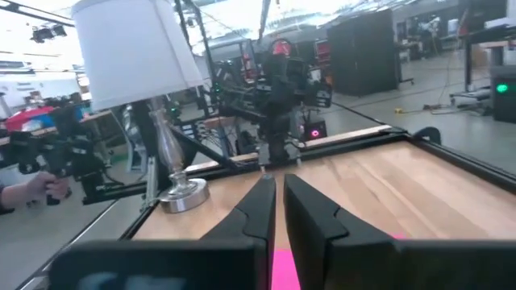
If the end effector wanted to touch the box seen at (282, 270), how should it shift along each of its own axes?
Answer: Right: 2.4 centimeters, down: 24.0 centimeters, forward: 18.6 centimeters.
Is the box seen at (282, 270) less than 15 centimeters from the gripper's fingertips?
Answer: No.
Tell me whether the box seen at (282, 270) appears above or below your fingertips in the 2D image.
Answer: Below.
